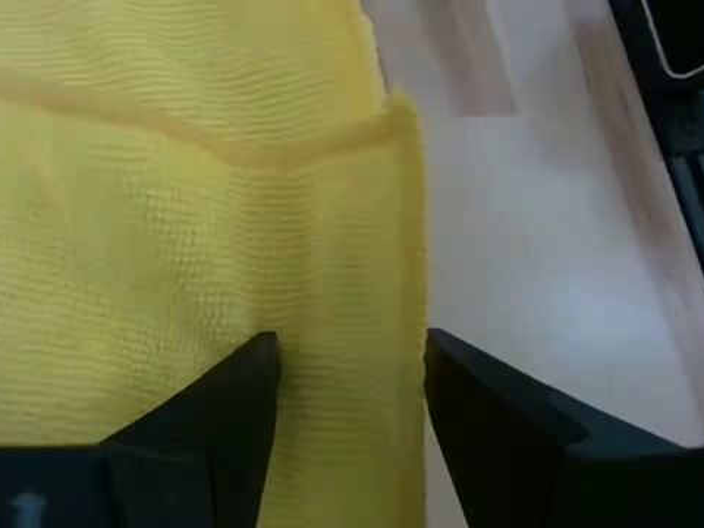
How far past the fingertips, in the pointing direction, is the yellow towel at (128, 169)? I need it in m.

The yellow towel at (128, 169): 0.014 m.

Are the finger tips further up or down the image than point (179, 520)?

The finger tips are further up in the image.

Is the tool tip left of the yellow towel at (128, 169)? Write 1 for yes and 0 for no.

0

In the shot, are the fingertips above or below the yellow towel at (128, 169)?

In the shot, the fingertips are below the yellow towel at (128, 169).

